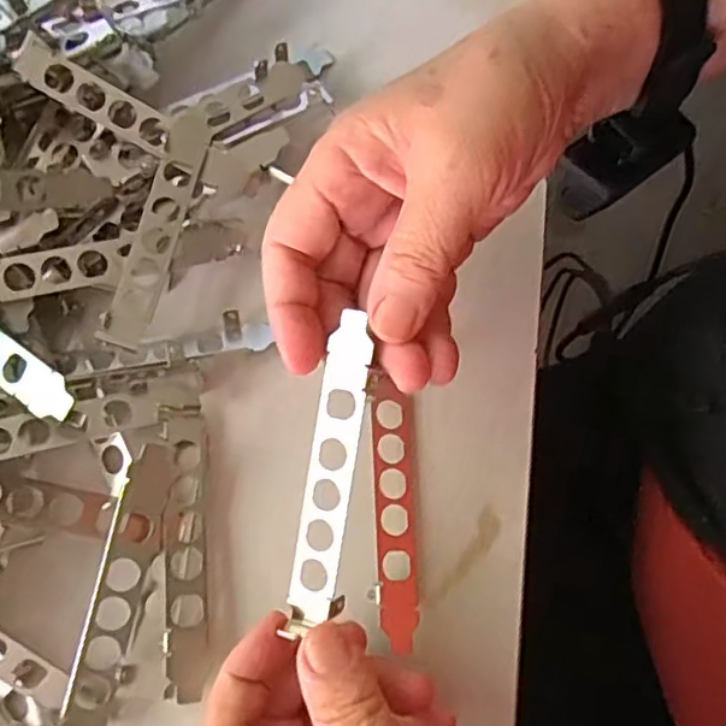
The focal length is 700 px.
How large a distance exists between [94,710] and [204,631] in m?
0.05

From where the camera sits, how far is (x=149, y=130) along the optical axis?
1.099 feet

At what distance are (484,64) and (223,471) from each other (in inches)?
7.80

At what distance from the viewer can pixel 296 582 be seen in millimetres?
267

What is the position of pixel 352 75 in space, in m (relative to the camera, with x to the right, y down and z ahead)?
(-0.006, -0.151, 0.367)

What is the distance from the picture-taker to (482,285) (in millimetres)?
348

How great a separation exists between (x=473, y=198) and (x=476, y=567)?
0.533 ft

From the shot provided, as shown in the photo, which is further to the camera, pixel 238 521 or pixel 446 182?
pixel 238 521

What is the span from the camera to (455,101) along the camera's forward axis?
23.6 cm

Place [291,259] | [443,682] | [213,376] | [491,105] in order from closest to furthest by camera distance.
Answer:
[491,105], [291,259], [443,682], [213,376]

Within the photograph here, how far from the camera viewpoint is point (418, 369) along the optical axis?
25.4 cm

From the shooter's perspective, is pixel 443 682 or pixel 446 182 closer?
pixel 446 182

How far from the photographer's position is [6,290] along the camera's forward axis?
30.6cm

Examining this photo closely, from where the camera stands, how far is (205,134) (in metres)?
0.34

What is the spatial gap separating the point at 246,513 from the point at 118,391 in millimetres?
80

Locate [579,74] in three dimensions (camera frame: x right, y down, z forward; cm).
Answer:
(7.7, -10.3, 24.9)

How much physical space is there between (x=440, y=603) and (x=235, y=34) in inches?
12.11

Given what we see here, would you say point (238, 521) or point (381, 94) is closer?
point (381, 94)

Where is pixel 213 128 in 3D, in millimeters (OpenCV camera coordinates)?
(-73, -115, 342)

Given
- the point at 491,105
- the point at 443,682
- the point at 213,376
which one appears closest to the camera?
the point at 491,105

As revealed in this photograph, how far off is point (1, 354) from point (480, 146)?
0.683 feet

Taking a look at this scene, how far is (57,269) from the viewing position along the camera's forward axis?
1.050 feet

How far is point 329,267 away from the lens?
0.28 meters
